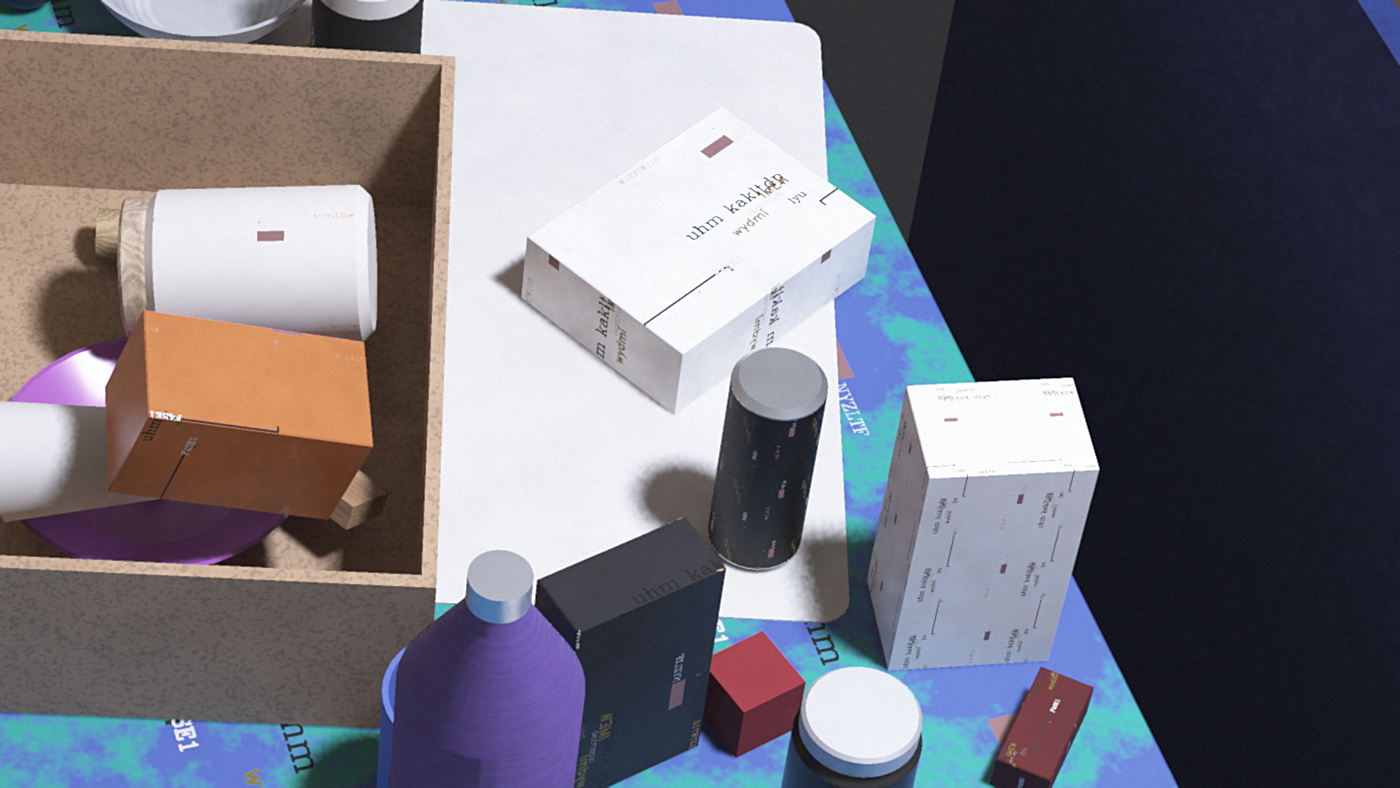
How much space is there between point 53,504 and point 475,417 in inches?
10.58

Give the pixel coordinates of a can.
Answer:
[767, 457]

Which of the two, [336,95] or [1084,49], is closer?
[336,95]

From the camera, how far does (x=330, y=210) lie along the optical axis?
2099mm

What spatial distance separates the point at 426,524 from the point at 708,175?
15.02 inches

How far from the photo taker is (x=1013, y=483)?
6.468ft

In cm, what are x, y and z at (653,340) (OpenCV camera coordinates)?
(-2.7, -3.1, 216.2)

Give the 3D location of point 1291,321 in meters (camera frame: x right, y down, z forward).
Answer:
(0.358, -0.044, 2.286)

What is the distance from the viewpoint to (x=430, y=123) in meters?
2.227

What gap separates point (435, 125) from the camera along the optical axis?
2.228 m

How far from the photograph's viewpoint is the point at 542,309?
7.310ft

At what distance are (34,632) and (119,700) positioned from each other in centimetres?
6.9

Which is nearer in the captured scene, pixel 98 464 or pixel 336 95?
pixel 98 464

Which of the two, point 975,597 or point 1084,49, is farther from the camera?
point 1084,49

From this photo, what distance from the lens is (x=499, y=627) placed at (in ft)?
5.565

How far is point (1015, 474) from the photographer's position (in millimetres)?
1966

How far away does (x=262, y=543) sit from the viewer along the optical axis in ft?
6.854

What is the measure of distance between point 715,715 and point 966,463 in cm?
19.9
